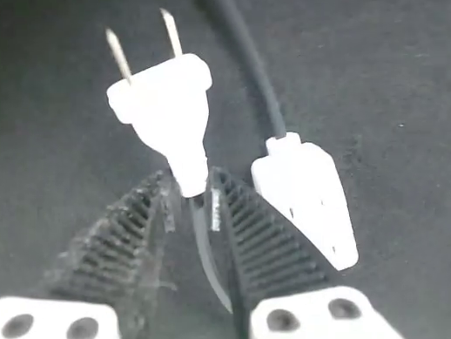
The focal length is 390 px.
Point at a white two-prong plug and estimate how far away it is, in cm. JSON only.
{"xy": [160, 99], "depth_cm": 11.0}
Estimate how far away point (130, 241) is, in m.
0.096
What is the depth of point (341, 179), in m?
0.165
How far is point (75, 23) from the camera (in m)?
0.135
